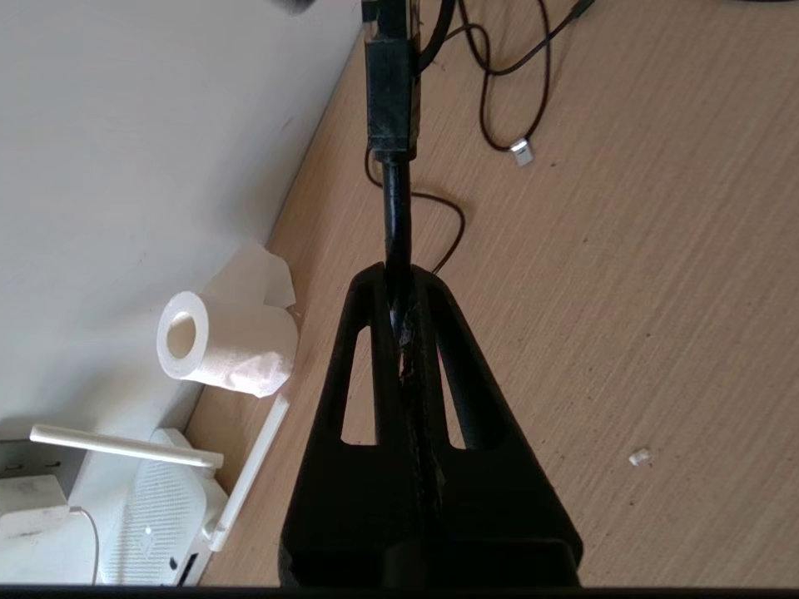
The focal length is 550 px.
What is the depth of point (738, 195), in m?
0.289
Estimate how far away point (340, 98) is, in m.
0.507
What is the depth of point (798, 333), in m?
0.264
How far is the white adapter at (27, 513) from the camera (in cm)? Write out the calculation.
Physical span ≈ 5.1 cm
Endpoints: (21, 476), (31, 534)
Apparent span = √((31 - 21)² + (534 - 476)²) = 59 px
Depth = focal length · physical span / apparent span = 550 · 5.1 / 59 = 47.5 cm
